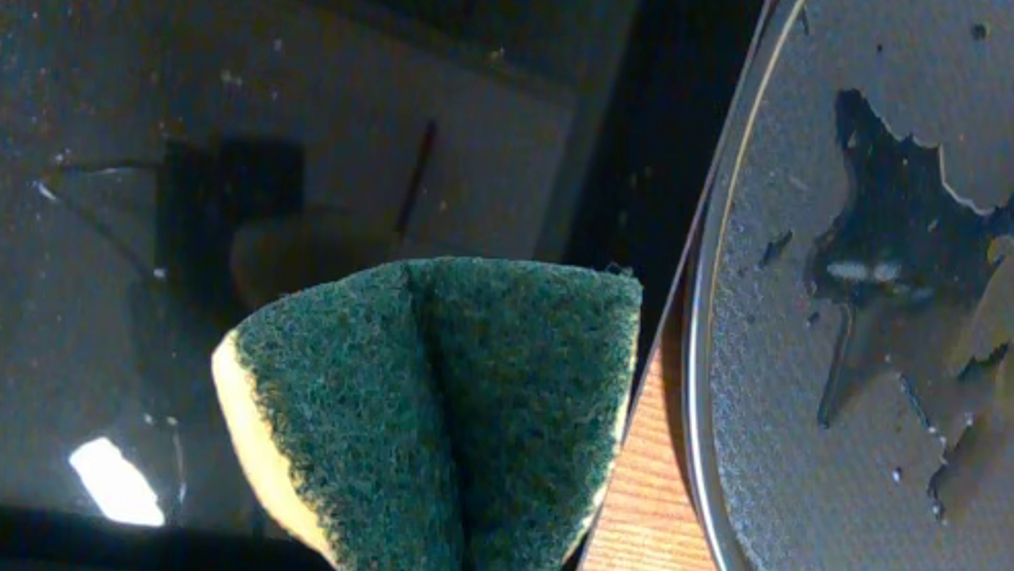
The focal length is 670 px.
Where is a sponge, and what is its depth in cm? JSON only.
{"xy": [423, 381], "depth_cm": 8.8}
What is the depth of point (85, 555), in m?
0.17
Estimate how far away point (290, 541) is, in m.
0.18
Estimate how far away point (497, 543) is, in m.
0.08
